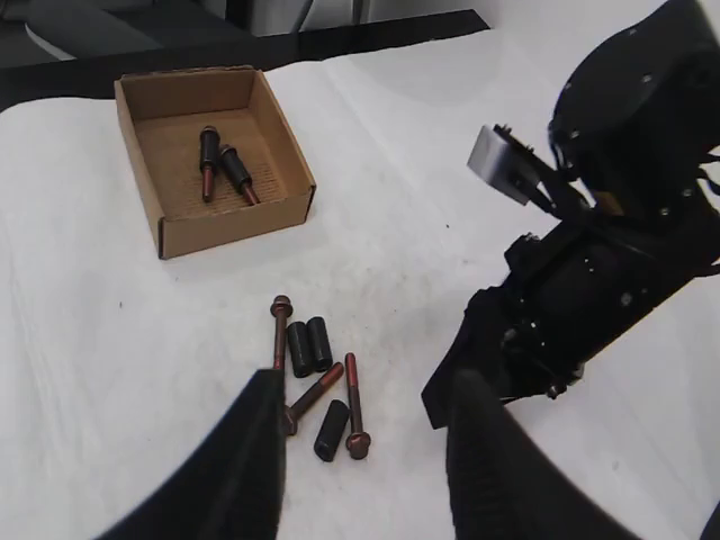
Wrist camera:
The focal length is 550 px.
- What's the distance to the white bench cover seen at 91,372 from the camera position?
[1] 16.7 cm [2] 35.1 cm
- 2
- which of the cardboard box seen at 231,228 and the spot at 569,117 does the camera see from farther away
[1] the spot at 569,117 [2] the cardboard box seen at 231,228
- 2
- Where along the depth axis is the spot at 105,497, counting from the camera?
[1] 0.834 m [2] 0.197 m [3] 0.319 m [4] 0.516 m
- 3
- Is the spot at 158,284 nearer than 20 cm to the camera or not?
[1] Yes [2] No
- 2
